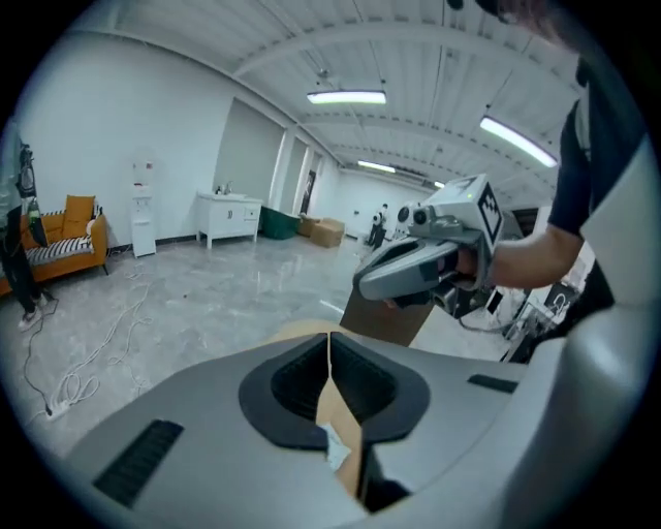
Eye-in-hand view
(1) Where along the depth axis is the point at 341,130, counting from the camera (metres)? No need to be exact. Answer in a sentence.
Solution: The depth of the point at 341,130 is 3.10 m.
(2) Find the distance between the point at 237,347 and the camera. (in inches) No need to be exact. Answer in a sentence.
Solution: The depth of the point at 237,347 is 35 in.
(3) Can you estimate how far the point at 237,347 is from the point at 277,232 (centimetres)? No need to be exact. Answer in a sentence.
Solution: distance from the point at 277,232 to the point at 237,347 is roughly 266 cm
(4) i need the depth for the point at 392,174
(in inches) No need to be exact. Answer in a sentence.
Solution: The depth of the point at 392,174 is 177 in.
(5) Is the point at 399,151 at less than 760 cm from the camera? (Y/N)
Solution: Y
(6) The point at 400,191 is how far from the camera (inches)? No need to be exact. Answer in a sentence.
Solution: From the lens, the point at 400,191 is about 180 in away.
